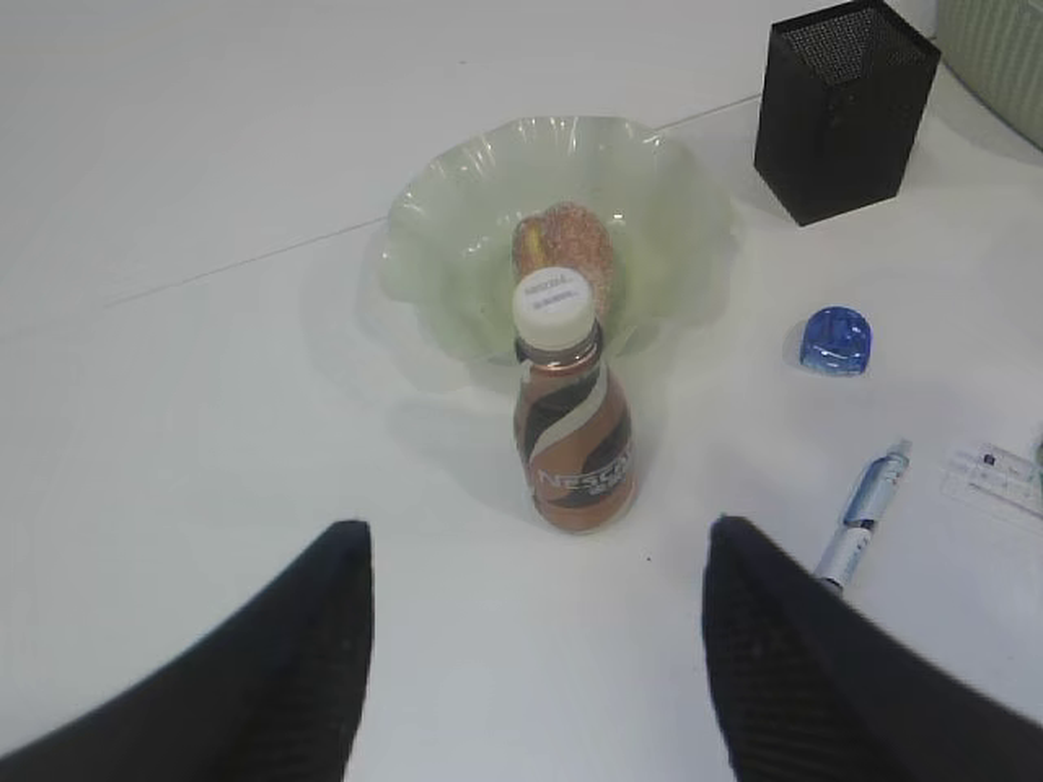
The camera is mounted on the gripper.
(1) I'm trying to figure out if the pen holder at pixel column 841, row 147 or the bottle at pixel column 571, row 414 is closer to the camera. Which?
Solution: the bottle
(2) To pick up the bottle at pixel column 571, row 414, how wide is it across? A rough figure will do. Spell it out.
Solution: five centimetres
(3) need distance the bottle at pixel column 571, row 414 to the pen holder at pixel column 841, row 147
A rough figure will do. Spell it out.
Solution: twenty-seven centimetres
